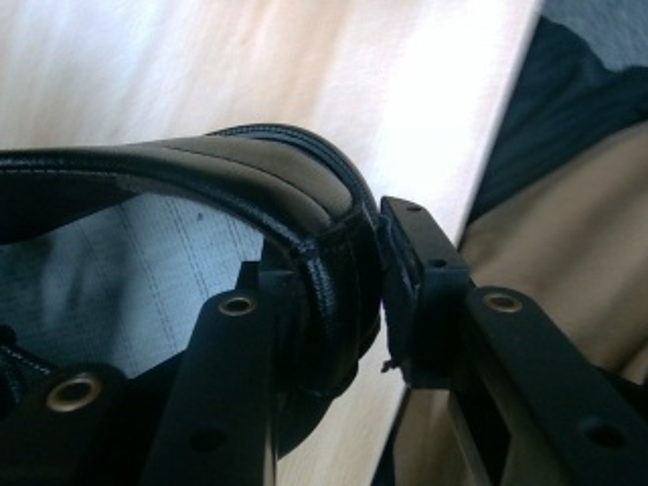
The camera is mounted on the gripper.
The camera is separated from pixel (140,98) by 7.2 inches.
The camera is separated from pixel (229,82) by 7.3 inches.
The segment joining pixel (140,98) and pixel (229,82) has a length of 1.5 inches.
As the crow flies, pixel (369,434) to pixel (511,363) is 6.2 inches.
